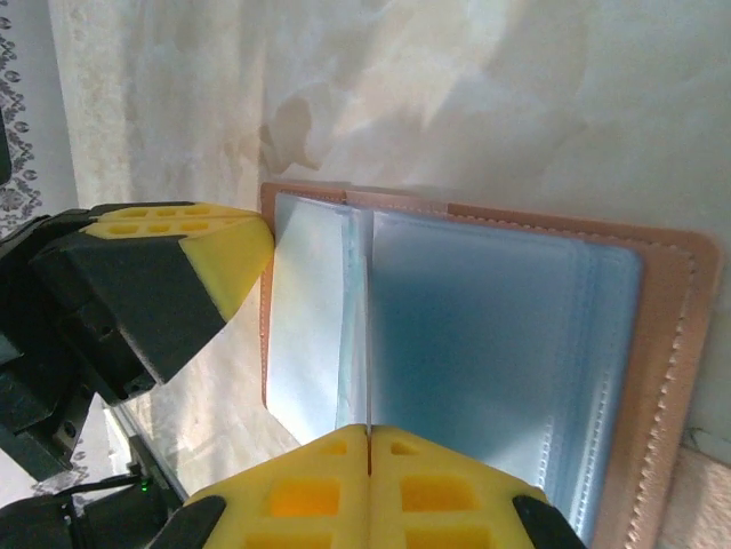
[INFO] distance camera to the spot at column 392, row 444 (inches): 3
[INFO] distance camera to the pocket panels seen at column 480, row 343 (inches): 4
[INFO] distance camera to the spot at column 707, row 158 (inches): 3
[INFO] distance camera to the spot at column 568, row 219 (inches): 4
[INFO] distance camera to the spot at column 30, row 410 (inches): 5
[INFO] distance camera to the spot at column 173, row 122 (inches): 11
